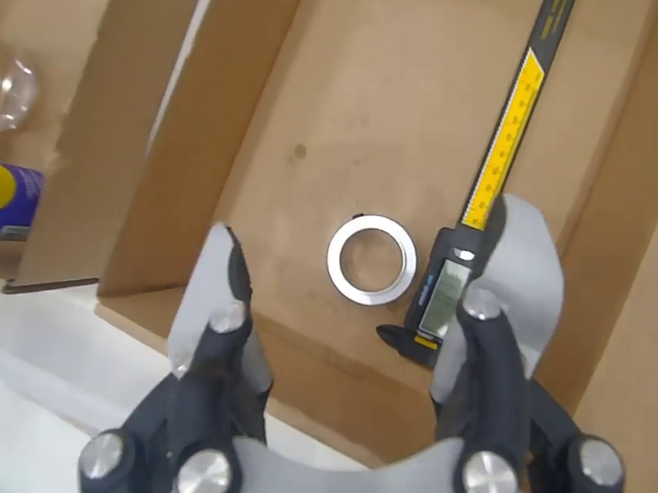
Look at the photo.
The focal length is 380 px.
Teleop here, how wide is the tape roll so I can set the jaws?
=> About 0.049 metres, judging by the image.
In this picture, how far from the camera is the tape roll?
=> Somewhere near 0.208 metres.
